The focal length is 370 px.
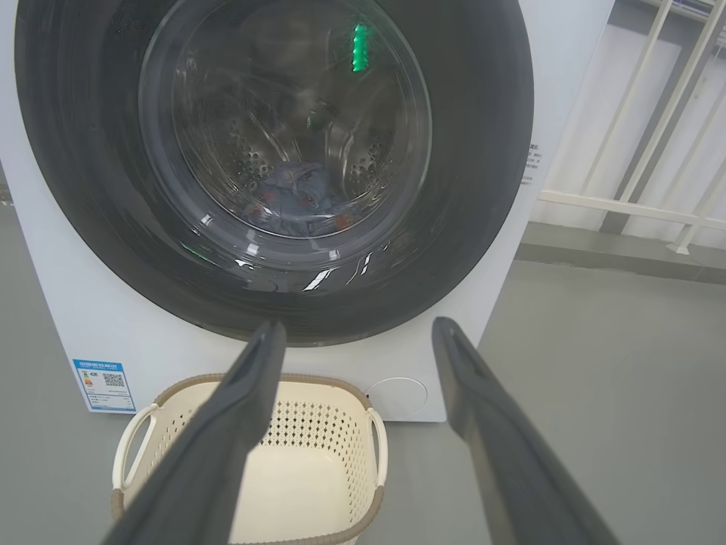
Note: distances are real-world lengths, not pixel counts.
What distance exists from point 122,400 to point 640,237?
1.858 metres

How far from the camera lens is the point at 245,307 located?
0.445 metres

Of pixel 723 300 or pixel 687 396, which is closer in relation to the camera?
pixel 687 396

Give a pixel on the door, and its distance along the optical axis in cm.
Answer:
[74,189], 34.6 cm

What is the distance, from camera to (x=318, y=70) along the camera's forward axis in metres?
0.385

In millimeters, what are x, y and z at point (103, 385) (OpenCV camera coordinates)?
(-382, 167, 546)

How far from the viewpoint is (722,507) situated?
581 millimetres

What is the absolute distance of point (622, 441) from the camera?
683 mm

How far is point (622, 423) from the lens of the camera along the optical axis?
2.366 ft

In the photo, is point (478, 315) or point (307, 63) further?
point (478, 315)

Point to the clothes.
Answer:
(297, 200)

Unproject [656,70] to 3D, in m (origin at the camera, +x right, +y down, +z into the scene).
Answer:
(1.006, -0.693, 1.198)

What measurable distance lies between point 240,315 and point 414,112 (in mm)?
302

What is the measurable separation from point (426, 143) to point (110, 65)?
0.303 meters

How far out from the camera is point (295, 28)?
1.160ft

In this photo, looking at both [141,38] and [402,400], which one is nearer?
[141,38]

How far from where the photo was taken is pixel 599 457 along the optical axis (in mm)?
647

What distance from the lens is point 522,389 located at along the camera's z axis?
2.522 ft

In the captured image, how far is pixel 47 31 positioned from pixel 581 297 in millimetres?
1299
